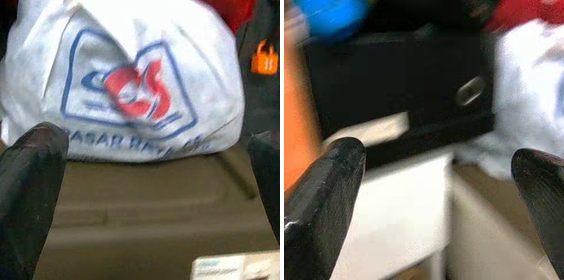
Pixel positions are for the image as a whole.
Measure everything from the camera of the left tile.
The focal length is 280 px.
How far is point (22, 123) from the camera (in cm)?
31.2
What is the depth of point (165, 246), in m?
0.219
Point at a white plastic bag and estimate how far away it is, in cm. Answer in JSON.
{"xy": [117, 73], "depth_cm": 28.6}
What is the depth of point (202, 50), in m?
0.320
